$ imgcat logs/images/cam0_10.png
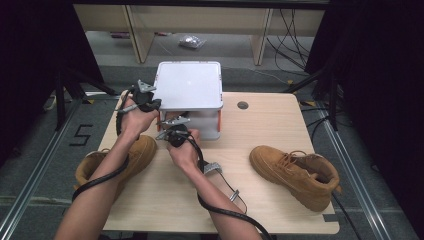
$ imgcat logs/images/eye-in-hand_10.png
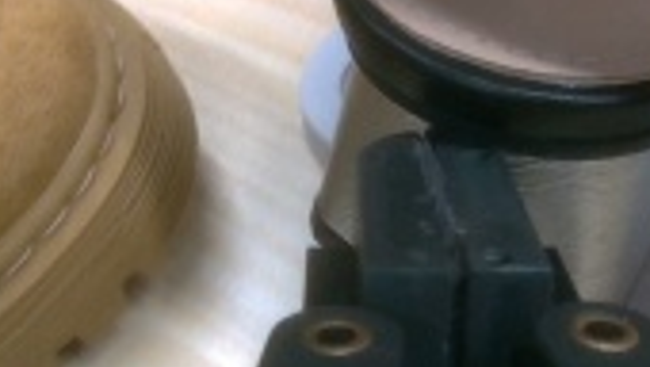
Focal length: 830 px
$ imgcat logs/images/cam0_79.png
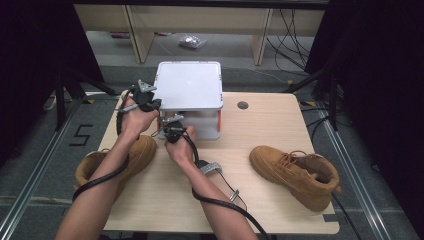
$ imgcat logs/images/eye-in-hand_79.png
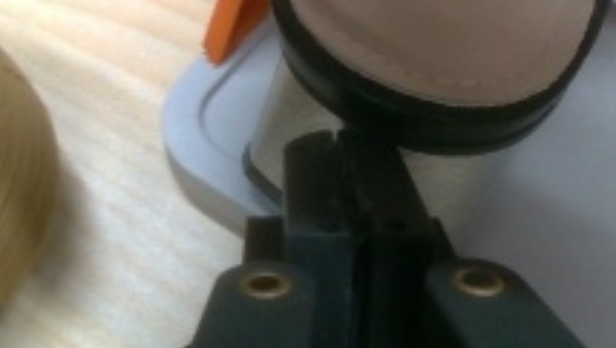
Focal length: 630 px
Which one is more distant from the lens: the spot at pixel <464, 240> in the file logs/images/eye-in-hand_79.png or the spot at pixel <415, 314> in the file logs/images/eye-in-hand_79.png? The spot at pixel <464, 240> in the file logs/images/eye-in-hand_79.png.
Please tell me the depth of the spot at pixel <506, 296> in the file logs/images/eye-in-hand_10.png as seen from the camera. 8 cm.
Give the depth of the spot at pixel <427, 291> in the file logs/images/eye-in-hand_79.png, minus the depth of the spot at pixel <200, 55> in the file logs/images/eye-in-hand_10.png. -14 cm.
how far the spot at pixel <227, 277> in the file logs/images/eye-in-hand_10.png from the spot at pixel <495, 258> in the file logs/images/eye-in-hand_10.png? 11 cm.
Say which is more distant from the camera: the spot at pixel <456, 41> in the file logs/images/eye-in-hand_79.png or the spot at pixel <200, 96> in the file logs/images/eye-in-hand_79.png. The spot at pixel <200, 96> in the file logs/images/eye-in-hand_79.png.
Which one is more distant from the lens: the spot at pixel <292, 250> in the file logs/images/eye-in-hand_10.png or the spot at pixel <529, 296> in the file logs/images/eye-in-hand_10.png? The spot at pixel <292, 250> in the file logs/images/eye-in-hand_10.png.
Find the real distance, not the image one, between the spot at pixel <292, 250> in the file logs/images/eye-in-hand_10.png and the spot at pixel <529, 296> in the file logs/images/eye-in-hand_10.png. 11 cm.
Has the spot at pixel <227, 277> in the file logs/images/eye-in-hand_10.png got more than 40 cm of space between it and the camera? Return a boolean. False
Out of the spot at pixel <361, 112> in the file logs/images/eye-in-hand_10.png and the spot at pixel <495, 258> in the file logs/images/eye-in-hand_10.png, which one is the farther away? The spot at pixel <361, 112> in the file logs/images/eye-in-hand_10.png.
